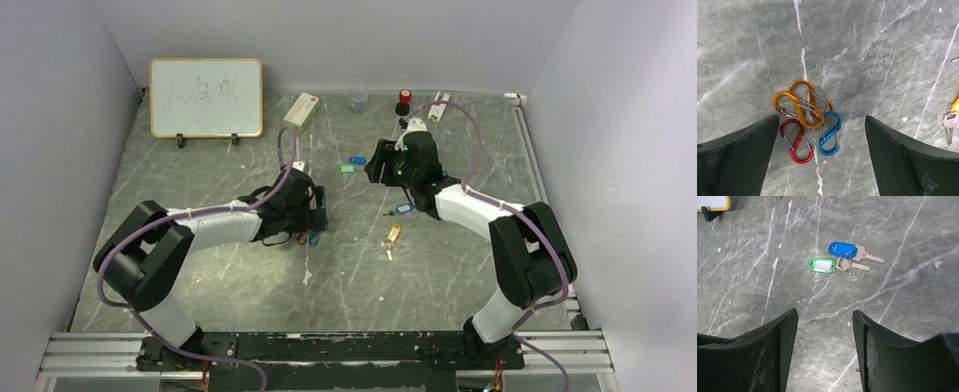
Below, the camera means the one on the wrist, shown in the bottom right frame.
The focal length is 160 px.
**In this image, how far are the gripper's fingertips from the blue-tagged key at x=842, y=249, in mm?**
133

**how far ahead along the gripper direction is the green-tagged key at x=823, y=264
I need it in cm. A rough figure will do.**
12

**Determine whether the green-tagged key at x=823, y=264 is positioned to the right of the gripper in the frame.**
No

